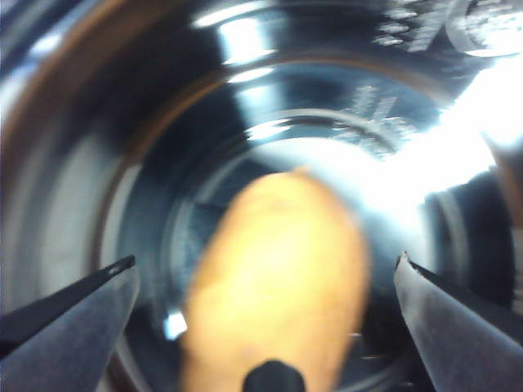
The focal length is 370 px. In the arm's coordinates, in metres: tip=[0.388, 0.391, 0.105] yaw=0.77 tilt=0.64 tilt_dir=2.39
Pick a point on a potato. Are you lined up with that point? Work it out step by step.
Potato: pixel (278, 286)
Going straight down, the gripper lands at: (267, 266)
Gap right in the picture: about 0.004 m
Gap up in the picture: about -0.007 m
Picture right, in the arm's axes = (cos(yaw), sin(yaw)) = (cos(0.77), sin(0.77)) = (0.718, 0.696)
Picture up, in the arm's axes = (-sin(yaw), cos(yaw)) = (-0.696, 0.718)
Move = gap right * picture right + gap up * picture up = 0.004 * (0.718, 0.696) + (-0.007) * (-0.696, 0.718) = (0.008, -0.002) m
Goal = tip + move = (0.388, 0.391) + (0.008, -0.002) = (0.396, 0.389) m
Distance to move = sqrt(0.008^2 + (-0.002)^2) = 0.008 m
Lined up (within 0.02 m)? 0.008 < 0.02, so yes
